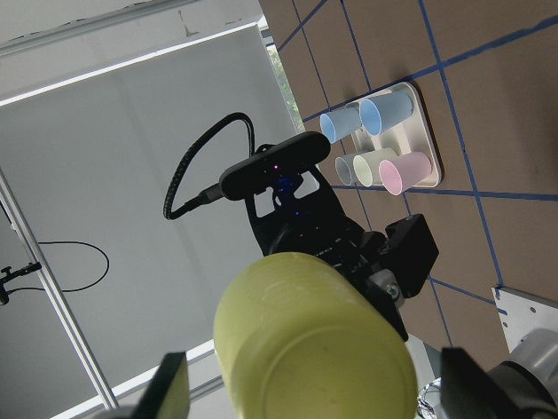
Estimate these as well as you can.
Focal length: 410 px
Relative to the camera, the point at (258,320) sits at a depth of 17.1cm.
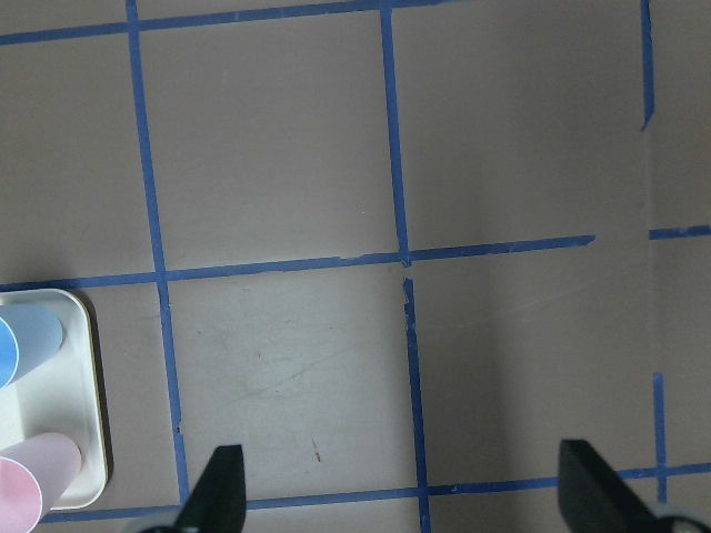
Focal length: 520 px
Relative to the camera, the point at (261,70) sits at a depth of 49.0cm.
